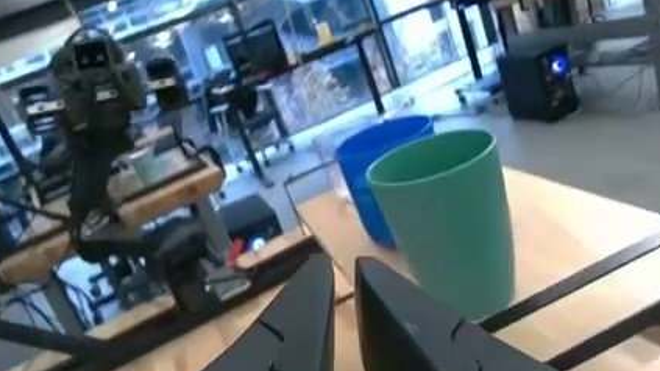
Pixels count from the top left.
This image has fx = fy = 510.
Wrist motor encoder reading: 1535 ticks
Work out how far the spot at pixel (610, 5) is from the camera's viewpoint. [m] A rough figure will do. Number only. 3.4
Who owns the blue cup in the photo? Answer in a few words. Can't tell from the photo.
Tell me the distance from the viewpoint to the spot at pixel (431, 3). [m] A rough figure will do. Number only. 4.4
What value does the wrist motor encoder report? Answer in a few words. 1535 ticks
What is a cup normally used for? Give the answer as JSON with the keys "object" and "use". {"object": "cup", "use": "holding drinks"}
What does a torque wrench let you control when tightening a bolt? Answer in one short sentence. It lets you control how much torque is applied to the bolt.
How far does the spot at pixel (241, 131) lie from the point of view of this shot (m)? A rough figure will do. Number only. 4.3
Tell me how far into the scene the green cup @ (440, 223) sits, measured from the camera. [m] A rough figure will do. Number only. 0.3
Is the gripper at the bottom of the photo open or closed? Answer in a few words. Closed, or almost closed.
